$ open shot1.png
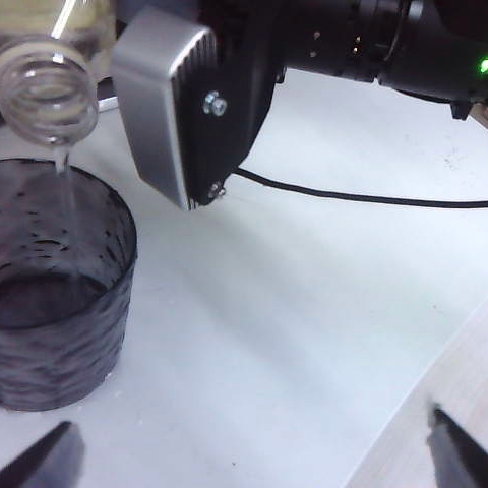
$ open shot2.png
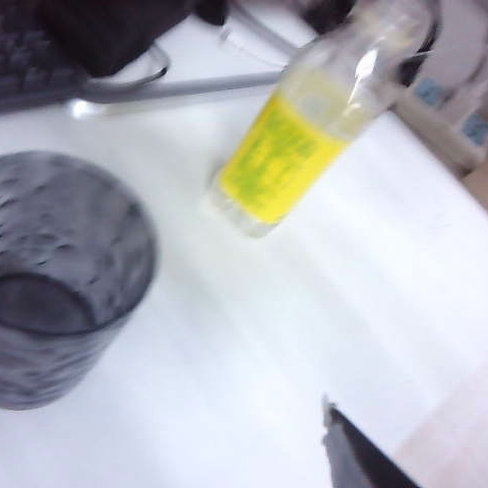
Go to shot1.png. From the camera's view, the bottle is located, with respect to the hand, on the left.
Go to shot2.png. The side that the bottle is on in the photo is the right.
